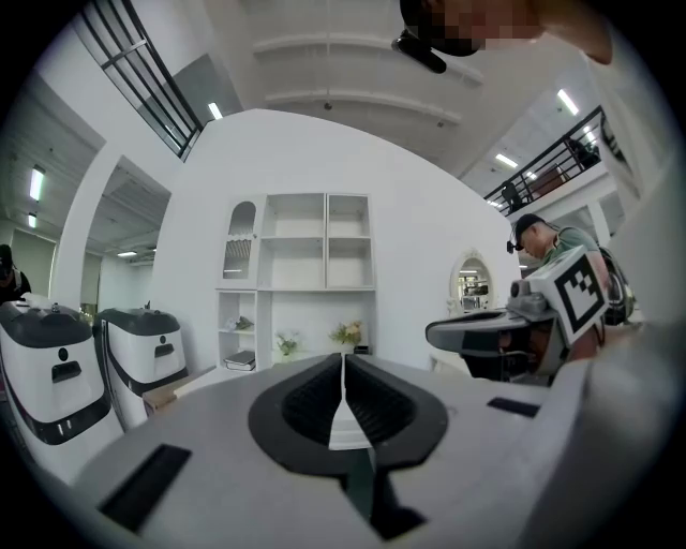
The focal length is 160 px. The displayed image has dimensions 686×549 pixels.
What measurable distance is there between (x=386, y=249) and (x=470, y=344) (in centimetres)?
114.5

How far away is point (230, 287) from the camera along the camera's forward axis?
861mm

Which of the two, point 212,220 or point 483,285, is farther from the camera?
point 483,285

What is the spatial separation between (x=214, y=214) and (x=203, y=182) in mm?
526

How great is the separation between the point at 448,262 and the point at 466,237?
381 mm

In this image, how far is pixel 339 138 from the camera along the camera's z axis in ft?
4.621

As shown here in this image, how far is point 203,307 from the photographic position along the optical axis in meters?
1.045

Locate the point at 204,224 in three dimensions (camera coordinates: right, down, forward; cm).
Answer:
(-125.1, -45.1, 116.2)

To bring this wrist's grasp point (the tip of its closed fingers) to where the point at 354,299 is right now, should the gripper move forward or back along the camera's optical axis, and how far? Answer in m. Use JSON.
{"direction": "forward", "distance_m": 1.052}

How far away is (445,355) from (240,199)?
6.257 ft

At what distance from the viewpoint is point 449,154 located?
3180 millimetres

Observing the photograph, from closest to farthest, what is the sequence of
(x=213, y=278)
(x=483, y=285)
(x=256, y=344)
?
1. (x=256, y=344)
2. (x=213, y=278)
3. (x=483, y=285)

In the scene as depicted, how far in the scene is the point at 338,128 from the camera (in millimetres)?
1452

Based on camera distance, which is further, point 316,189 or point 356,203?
point 316,189

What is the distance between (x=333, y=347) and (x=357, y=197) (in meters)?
1.065

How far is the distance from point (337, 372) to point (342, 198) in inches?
44.04

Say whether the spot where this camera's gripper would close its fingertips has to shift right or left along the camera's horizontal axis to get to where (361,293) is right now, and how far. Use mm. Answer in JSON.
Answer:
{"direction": "right", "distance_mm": 130}

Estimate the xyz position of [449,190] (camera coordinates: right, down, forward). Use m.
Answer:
(1.119, -0.885, 1.404)

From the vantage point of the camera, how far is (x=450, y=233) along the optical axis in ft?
4.287

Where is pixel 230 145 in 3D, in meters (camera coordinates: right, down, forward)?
(-1.284, -1.487, 1.336)

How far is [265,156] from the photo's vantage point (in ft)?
4.311

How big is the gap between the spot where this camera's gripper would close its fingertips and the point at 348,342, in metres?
1.004

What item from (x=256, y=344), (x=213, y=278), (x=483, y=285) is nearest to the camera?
(x=256, y=344)

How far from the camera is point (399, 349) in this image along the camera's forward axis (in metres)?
1.103

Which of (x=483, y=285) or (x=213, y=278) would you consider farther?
(x=483, y=285)

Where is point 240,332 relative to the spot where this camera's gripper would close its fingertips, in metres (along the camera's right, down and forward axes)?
(-0.614, 0.293, 0.725)

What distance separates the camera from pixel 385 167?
4.493ft
